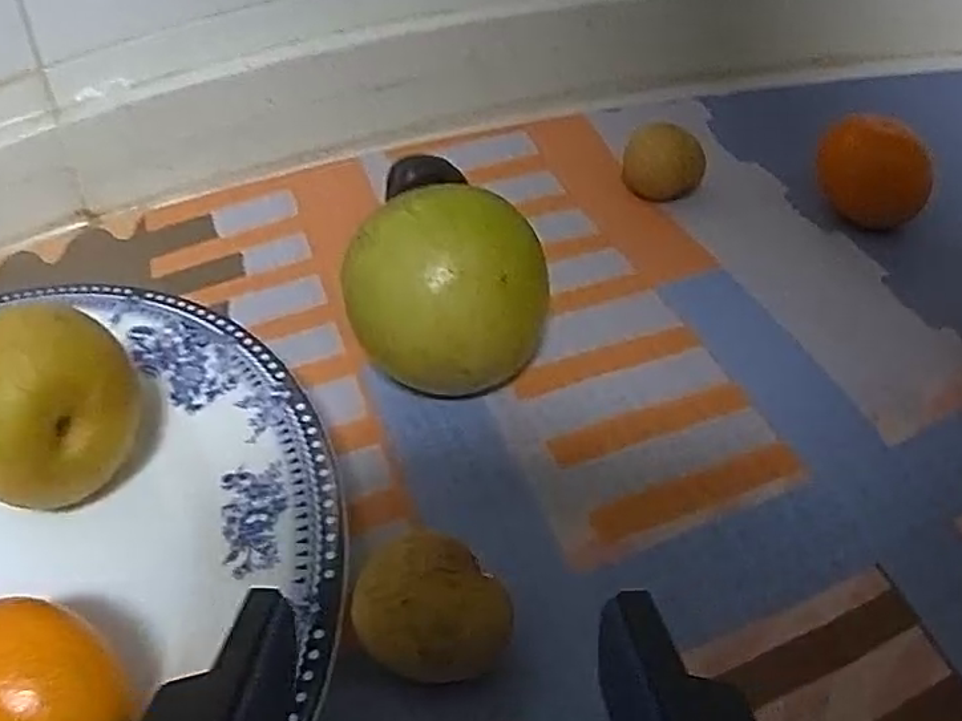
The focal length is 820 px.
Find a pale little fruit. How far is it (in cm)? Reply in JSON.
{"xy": [429, 612], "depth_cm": 13.4}
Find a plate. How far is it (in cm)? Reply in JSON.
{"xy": [223, 505], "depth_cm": 17.0}
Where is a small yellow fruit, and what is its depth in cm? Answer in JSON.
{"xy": [666, 162], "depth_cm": 24.7}
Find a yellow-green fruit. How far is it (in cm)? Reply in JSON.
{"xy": [39, 391], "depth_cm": 15.6}
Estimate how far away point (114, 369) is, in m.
0.171
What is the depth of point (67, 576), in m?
0.165
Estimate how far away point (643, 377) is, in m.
0.199
